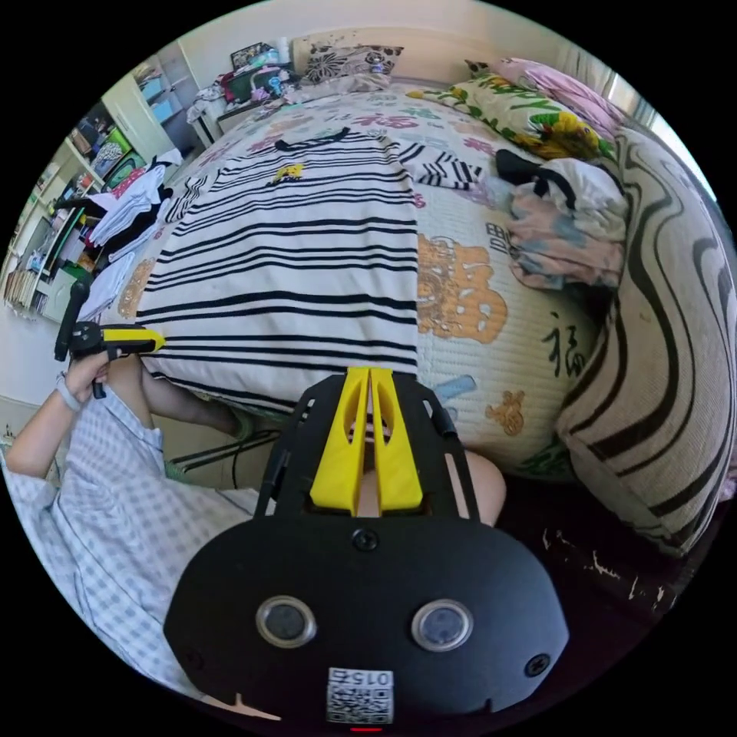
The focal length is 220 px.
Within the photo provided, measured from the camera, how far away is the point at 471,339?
220mm

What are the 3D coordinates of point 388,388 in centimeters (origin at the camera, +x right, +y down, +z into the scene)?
(1.1, 0.7, 10.2)

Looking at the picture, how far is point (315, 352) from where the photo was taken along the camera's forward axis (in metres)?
0.226

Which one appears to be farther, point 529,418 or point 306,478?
point 529,418

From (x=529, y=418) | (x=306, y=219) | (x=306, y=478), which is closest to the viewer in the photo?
(x=306, y=478)

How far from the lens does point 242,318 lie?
0.239m

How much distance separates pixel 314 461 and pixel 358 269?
228 mm

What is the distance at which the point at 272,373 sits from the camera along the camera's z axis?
0.763 feet

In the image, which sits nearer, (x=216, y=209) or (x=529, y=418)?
(x=529, y=418)

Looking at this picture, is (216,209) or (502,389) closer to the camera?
(502,389)

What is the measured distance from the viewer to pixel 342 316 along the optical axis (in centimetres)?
22.9

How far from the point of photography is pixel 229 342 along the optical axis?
240 millimetres

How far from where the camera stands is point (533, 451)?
21.3 centimetres

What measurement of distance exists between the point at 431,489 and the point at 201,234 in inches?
19.25

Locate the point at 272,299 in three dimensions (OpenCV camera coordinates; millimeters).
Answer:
(-112, -89, 237)

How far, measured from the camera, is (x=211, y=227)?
280mm

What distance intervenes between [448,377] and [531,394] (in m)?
0.108

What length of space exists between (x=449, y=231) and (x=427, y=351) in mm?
183

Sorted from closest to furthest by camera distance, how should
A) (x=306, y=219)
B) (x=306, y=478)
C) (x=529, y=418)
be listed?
1. (x=306, y=478)
2. (x=529, y=418)
3. (x=306, y=219)

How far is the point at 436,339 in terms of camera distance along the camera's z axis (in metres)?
0.222

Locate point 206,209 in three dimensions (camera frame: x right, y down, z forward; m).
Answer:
(-0.332, -0.339, 0.295)

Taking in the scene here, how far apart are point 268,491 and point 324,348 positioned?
17.7 cm

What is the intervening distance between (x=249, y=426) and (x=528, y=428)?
72.9 centimetres
